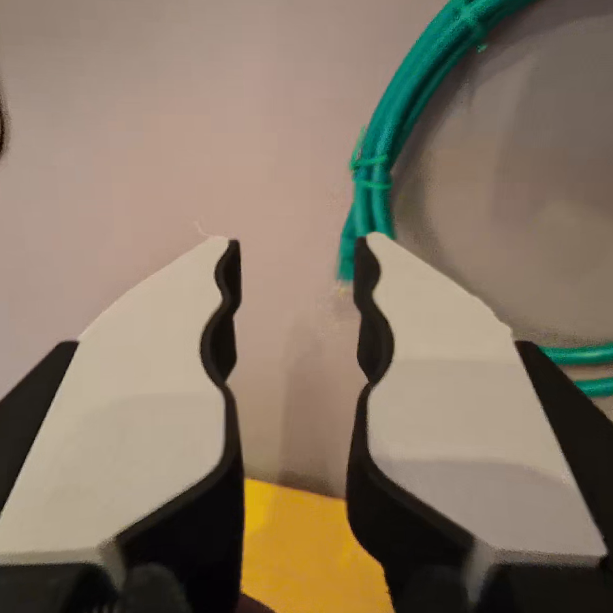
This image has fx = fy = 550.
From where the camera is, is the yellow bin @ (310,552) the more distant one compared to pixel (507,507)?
yes
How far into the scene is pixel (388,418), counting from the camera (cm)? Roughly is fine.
It's about 8 cm away.
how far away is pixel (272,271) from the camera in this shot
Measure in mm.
The camera is 233 mm from pixel (272,271).
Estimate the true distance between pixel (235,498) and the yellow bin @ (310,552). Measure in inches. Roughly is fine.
roughly 7 in
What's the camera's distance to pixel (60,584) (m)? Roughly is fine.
Roughly 0.06 m from the viewpoint.
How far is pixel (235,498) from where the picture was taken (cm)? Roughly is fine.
8 cm or so.
